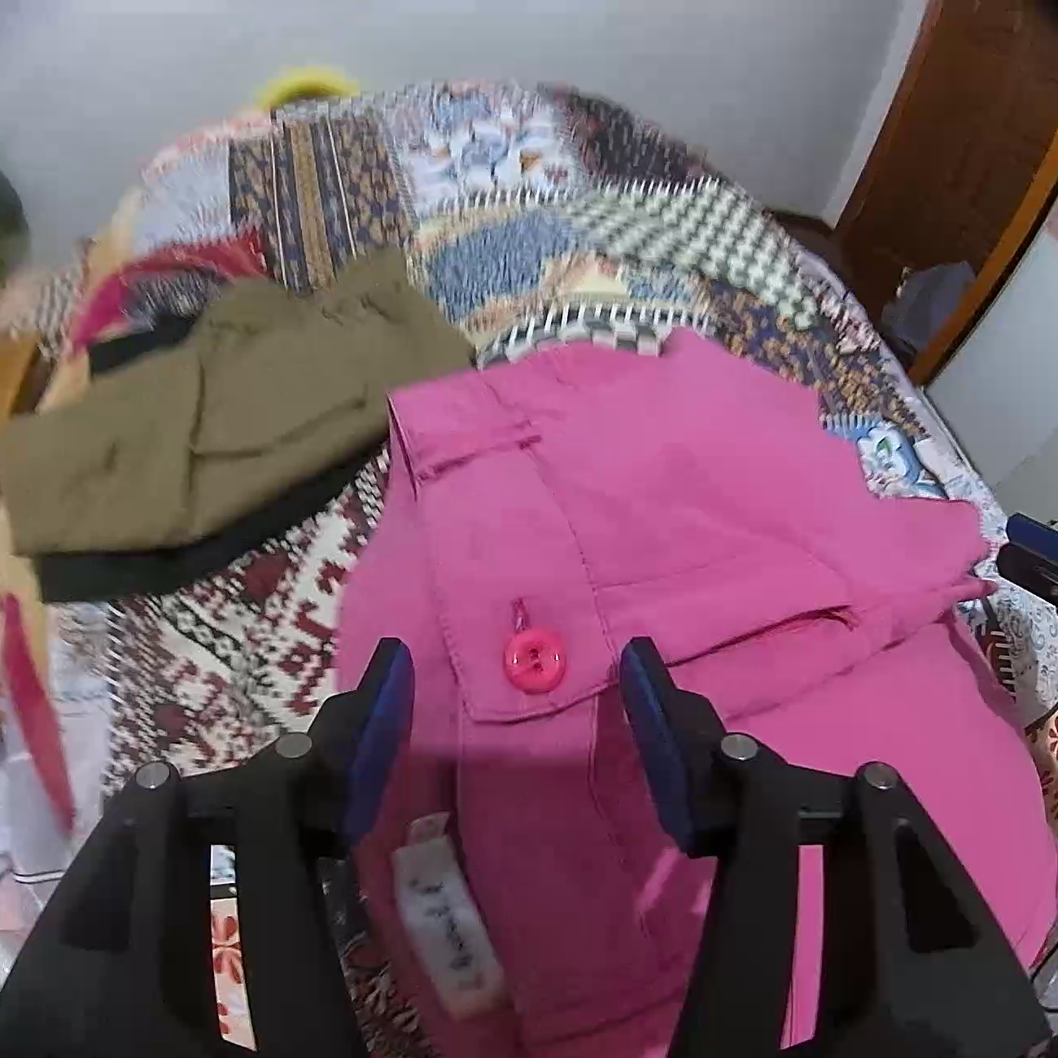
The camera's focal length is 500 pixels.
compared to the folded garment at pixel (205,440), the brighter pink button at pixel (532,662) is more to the right in this shot.
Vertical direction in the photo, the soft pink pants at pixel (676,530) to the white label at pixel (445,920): down.
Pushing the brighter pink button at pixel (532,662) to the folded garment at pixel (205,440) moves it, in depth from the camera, farther
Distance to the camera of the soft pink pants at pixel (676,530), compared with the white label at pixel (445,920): farther.
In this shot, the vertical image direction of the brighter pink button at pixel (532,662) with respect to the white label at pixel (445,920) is up.
